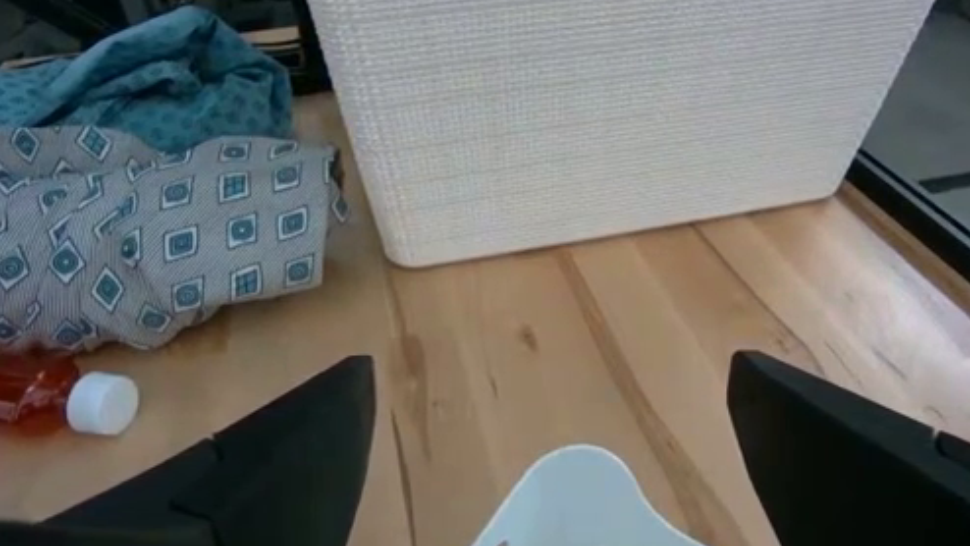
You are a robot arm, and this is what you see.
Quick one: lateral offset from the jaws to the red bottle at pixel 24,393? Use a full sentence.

The side offset from the fingertips to the red bottle at pixel 24,393 works out to 25.7 cm left.

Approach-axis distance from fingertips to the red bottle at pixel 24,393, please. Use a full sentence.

Along the tool axis, the red bottle at pixel 24,393 sits beyond the tool tip by 18.6 cm.

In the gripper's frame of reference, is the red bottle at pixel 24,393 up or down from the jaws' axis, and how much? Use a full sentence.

The TCP, moving up or down in gripper coordinates to center on the red bottle at pixel 24,393, needs to go 10.9 cm down.

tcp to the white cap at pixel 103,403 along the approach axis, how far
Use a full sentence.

The approach depth from the fingertips to the white cap at pixel 103,403 is about 17.9 cm.

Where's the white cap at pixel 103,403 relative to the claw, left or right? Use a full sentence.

From the hand's current position, the white cap at pixel 103,403 is to the left.

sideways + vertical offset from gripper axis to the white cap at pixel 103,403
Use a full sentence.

To center the white cap at pixel 103,403 on the tool axis, the gripper moves 21.2 cm left and 11.0 cm down.

